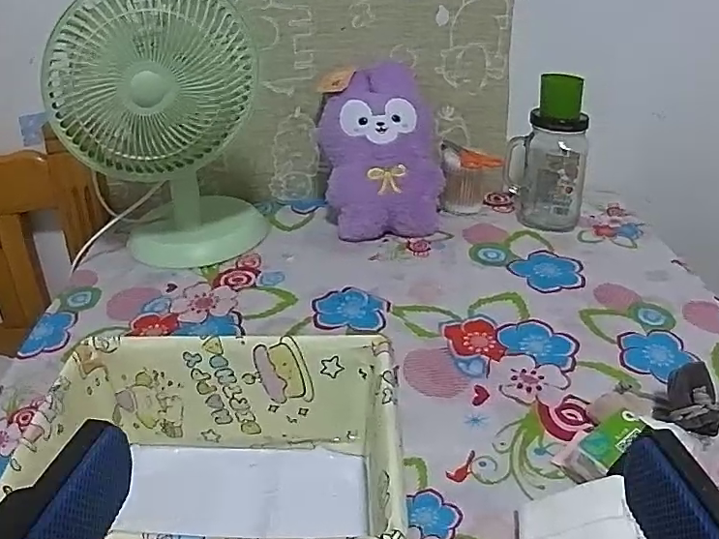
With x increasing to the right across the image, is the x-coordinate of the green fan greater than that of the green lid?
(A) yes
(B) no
B
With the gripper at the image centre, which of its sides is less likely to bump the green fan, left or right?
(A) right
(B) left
A
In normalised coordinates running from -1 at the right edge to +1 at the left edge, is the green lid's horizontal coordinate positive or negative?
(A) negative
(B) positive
A
